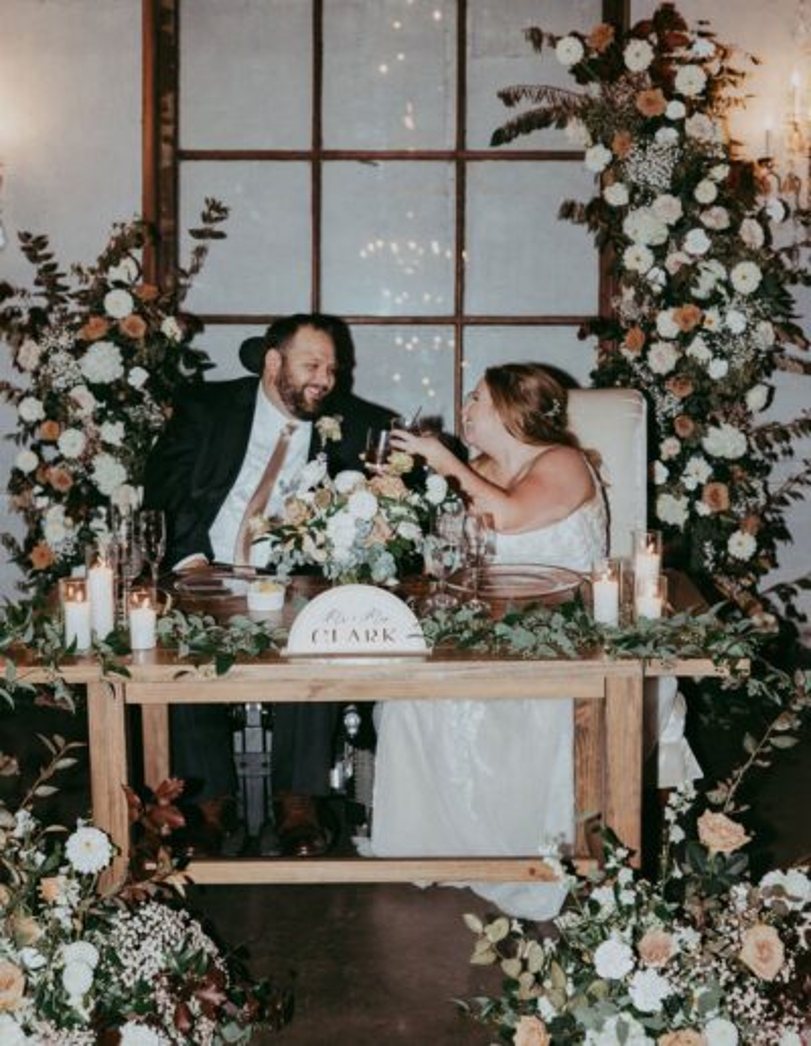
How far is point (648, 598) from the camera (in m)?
3.088
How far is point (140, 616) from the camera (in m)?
2.945
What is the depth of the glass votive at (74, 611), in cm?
296.3
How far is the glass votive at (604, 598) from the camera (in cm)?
304.3
